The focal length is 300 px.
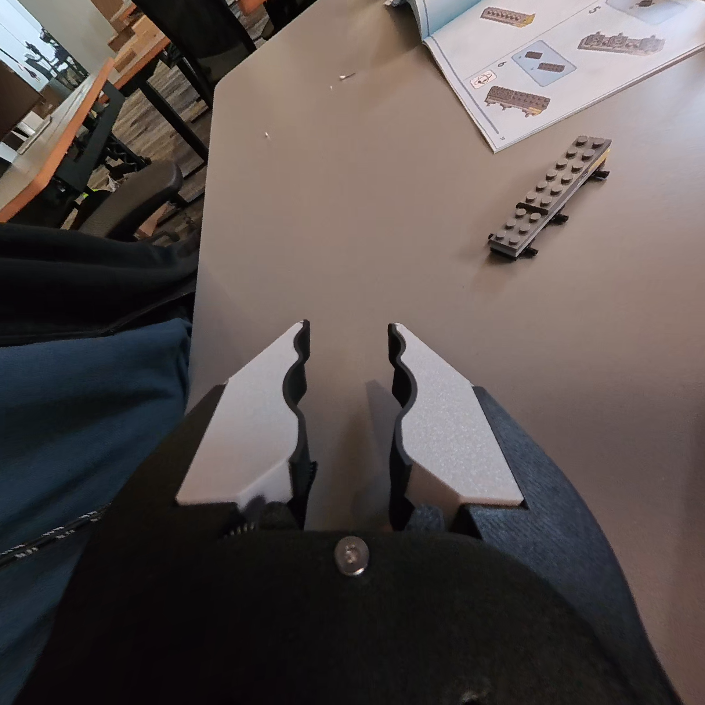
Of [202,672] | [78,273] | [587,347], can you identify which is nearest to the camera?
[202,672]

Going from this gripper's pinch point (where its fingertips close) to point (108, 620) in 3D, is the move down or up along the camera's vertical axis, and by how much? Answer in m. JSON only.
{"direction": "down", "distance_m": 0.056}

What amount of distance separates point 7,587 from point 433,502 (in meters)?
0.205

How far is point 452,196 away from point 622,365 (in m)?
0.142

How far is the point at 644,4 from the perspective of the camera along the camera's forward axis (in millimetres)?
193

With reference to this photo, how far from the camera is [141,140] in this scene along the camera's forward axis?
367.2 cm

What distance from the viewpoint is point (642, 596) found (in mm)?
99

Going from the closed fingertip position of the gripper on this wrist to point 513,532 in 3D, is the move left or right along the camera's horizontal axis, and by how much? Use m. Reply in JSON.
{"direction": "right", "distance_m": 0.033}

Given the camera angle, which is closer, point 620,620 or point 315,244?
point 620,620

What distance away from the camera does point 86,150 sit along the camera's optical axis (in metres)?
1.313

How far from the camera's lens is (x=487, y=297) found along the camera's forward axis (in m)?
0.163

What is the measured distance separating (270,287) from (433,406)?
0.197 m

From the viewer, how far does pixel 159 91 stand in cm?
415.1

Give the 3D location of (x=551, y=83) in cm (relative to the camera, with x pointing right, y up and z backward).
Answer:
(13.5, 18.3, -20.1)

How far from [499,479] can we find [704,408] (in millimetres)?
106

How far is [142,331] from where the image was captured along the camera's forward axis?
0.231m

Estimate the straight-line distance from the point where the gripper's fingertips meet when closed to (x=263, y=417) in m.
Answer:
0.082

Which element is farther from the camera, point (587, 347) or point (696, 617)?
point (587, 347)

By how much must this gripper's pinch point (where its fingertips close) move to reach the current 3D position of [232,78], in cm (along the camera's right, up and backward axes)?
(-20.5, 45.7, -35.6)

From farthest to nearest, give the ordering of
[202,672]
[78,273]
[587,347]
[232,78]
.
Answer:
[232,78]
[78,273]
[587,347]
[202,672]

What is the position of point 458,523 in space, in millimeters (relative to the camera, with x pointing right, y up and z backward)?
(23, -37, -65)

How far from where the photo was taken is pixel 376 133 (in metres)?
0.266

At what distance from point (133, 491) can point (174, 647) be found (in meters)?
0.033

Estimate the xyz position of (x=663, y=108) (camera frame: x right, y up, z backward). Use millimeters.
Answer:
(170, 133, -162)

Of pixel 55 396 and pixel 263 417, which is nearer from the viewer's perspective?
pixel 263 417

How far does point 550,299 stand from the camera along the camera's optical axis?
148 millimetres

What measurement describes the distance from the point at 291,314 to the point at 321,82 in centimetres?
32.3
